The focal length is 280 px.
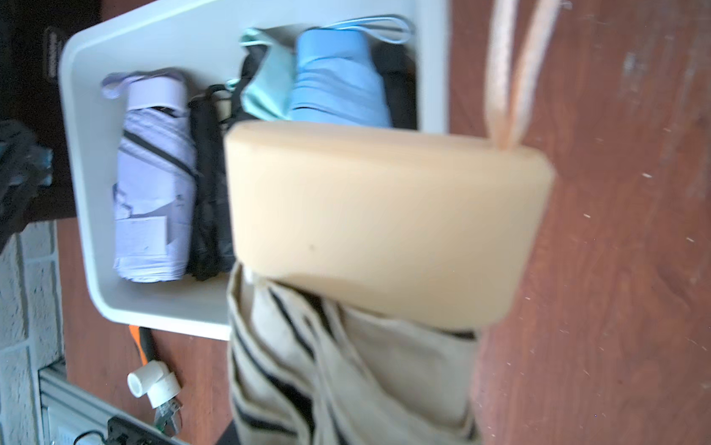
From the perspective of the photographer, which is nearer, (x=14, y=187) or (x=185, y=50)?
(x=185, y=50)

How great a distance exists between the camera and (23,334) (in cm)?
50.8

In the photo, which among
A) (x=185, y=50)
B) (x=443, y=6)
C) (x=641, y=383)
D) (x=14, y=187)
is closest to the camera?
(x=443, y=6)

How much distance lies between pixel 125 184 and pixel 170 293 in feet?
0.309

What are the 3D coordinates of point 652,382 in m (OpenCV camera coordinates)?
(0.249, 0.125, 0.241)

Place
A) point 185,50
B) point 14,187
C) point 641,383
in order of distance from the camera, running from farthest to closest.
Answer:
1. point 14,187
2. point 641,383
3. point 185,50

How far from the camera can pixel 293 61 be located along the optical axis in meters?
0.204

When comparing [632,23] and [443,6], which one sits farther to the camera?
[632,23]

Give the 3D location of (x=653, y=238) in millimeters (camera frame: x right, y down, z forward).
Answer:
(238, 12, 233)

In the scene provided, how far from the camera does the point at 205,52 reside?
22.6 cm

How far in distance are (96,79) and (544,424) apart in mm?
491

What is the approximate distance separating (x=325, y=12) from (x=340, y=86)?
46 millimetres

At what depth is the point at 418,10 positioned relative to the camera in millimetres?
145

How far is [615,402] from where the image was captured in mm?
250

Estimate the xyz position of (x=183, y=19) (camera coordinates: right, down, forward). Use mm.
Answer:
(-115, -126, 191)

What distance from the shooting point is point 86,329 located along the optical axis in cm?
47.3

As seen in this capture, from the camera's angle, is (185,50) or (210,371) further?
(210,371)

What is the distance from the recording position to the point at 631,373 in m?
0.245

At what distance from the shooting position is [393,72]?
0.198 metres

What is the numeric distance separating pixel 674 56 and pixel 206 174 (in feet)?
1.264

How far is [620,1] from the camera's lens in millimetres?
227

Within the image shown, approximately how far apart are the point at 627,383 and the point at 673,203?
0.145 metres

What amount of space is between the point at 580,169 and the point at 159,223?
35.1 centimetres
